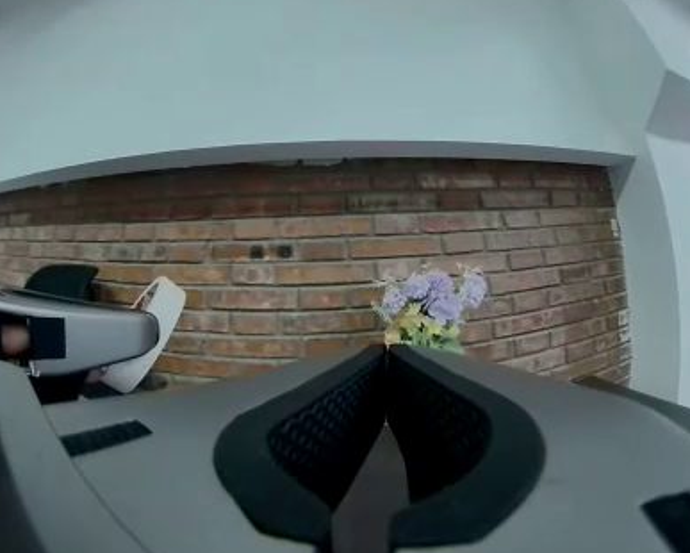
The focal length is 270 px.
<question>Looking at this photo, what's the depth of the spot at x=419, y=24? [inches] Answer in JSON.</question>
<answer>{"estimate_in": 20.3}</answer>
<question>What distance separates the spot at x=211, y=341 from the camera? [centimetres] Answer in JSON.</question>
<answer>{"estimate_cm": 68.4}</answer>
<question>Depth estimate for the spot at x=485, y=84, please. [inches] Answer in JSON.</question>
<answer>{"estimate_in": 20.0}</answer>
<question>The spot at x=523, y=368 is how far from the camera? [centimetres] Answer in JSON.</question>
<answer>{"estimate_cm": 64.6}</answer>
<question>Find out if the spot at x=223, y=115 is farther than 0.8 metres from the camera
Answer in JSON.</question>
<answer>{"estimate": false}</answer>
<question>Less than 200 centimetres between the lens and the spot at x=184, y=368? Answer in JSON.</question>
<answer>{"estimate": true}</answer>
